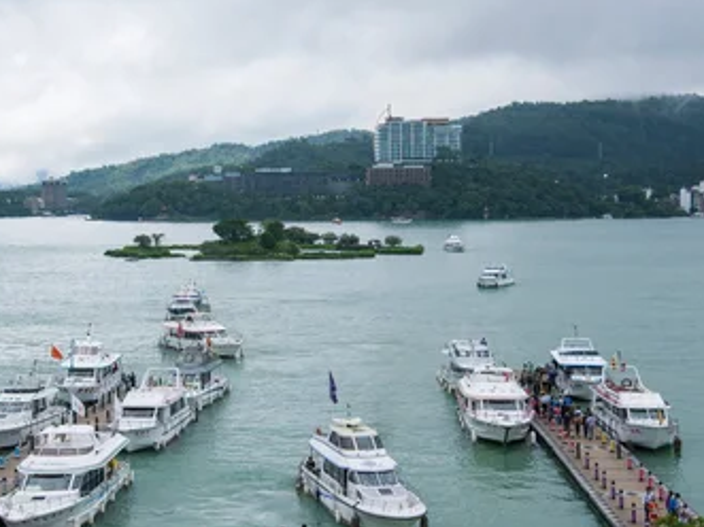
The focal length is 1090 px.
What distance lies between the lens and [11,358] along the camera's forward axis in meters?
74.3

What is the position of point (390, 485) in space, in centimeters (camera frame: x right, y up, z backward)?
(125, -750, -3743)

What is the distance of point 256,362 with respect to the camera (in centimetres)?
7474

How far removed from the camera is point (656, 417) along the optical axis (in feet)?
162

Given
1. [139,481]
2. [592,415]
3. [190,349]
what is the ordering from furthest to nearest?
[190,349]
[592,415]
[139,481]

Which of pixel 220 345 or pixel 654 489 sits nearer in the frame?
pixel 654 489

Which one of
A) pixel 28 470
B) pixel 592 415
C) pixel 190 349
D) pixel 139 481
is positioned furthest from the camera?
pixel 190 349

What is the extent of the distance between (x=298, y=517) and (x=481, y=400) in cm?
1388

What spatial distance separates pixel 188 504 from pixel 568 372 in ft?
90.1

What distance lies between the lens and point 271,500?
40788 mm

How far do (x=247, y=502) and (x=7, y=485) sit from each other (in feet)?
29.0

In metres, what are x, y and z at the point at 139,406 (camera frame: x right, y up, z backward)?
(-9.47, -6.42, -48.21)

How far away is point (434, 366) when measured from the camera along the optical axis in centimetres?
7279

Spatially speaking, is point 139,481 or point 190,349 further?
point 190,349

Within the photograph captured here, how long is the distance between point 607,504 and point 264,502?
1207 cm

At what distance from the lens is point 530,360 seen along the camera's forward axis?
3017 inches

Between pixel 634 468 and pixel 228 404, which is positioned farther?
pixel 228 404

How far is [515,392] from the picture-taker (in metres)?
50.6

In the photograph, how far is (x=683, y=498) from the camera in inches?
1722

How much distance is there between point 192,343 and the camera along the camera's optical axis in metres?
75.2

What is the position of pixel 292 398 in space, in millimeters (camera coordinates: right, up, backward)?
(-3370, -7581, -61471)

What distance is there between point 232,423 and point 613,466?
19.2 meters

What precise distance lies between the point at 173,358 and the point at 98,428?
2627 cm
